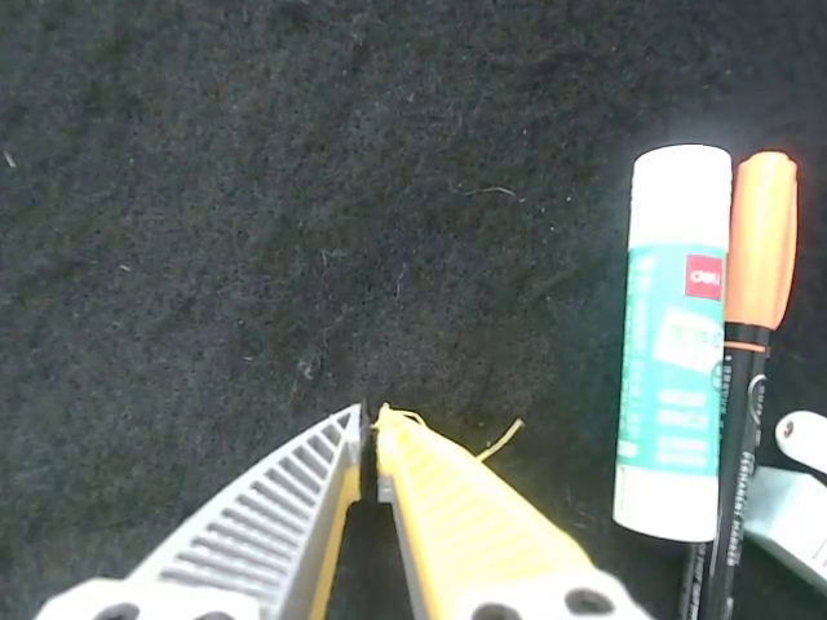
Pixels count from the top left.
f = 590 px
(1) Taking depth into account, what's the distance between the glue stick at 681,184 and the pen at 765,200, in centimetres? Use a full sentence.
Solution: Measured point to point, the glue stick at 681,184 and the pen at 765,200 are 2.3 cm apart.
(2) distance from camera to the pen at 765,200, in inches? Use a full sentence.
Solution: The pen at 765,200 lies at roughly 5.2 in from the camera.
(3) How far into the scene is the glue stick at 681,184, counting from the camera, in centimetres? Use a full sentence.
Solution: The glue stick at 681,184 lies at roughly 12.6 cm from the camera.
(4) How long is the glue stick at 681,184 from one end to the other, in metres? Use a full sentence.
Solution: At full length, the glue stick at 681,184 measures close to 0.081 m.
